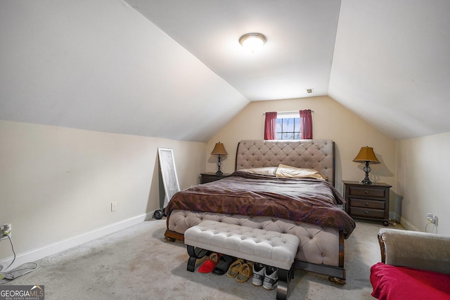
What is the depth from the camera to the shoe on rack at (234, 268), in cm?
205.9
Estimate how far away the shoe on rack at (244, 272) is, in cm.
197.9
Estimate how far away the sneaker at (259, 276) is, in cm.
188.1
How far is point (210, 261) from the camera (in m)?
2.131
